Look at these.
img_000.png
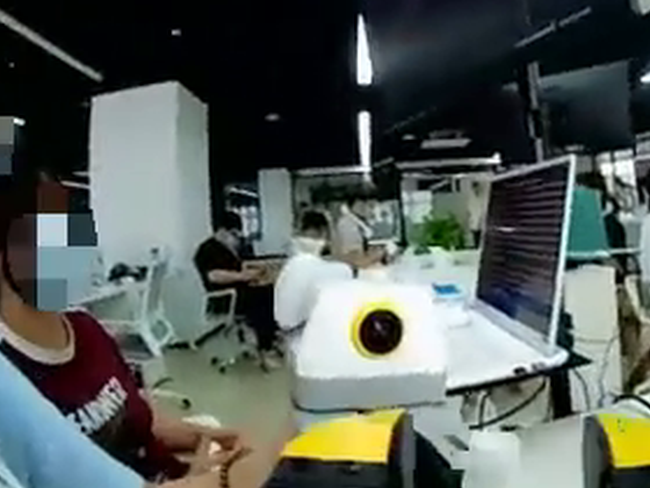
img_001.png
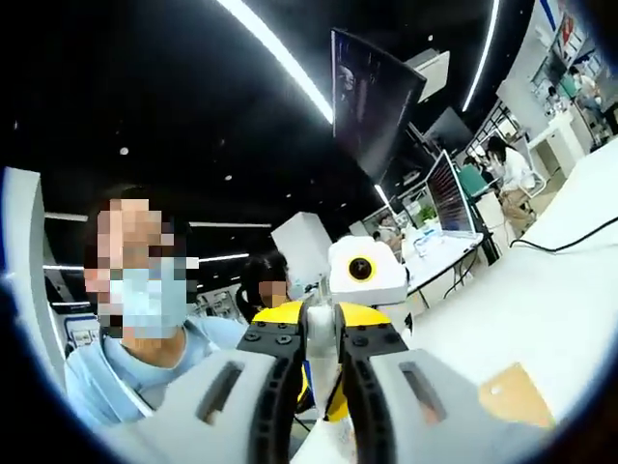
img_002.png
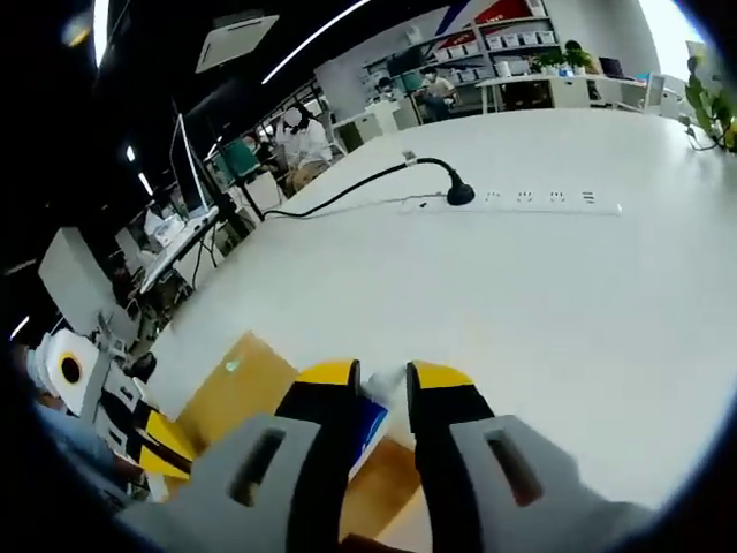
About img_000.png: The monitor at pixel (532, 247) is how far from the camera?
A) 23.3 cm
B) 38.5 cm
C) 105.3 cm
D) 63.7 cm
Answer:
D
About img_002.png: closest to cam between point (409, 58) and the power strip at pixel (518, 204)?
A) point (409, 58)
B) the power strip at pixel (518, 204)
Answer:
B
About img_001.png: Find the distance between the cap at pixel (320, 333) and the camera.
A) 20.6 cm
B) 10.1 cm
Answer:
B
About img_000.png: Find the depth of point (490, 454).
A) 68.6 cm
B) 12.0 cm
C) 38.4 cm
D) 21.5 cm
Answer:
B
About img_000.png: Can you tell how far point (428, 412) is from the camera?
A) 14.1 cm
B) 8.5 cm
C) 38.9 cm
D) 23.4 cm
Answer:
D
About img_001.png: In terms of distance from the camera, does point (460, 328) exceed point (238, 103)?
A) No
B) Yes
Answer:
A
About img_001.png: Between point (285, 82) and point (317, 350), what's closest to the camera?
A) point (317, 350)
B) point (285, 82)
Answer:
A
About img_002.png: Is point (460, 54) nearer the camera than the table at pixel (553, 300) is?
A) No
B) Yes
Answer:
A
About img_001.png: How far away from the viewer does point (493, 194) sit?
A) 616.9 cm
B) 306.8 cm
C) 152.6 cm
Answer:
C
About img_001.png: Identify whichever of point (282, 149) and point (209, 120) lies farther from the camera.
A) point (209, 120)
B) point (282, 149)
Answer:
B
